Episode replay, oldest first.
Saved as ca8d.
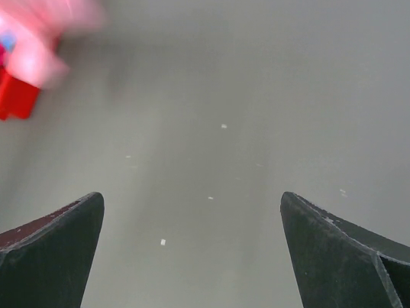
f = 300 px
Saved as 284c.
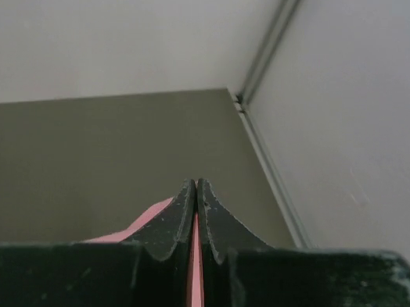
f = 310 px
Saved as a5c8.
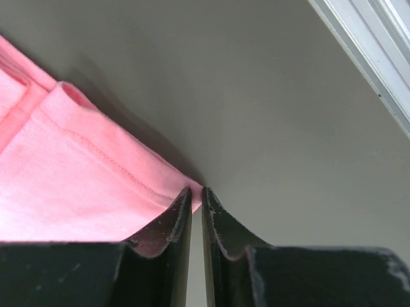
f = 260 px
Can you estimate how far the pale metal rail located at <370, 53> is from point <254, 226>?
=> about 114 mm
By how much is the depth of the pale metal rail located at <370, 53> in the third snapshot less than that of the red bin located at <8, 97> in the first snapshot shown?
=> 350 mm
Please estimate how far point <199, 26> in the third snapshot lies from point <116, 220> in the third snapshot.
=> about 112 mm
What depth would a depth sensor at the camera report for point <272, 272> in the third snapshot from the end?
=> about 370 mm
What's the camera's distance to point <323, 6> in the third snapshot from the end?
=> about 467 mm
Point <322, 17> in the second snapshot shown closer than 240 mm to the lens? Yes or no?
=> no
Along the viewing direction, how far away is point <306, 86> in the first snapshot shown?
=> about 433 mm
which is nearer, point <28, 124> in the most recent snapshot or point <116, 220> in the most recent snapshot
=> point <28, 124> in the most recent snapshot
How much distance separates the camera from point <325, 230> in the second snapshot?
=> about 541 mm
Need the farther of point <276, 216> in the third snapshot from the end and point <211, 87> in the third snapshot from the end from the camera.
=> point <211, 87> in the third snapshot from the end
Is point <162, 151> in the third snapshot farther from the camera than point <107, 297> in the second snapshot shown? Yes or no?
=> yes
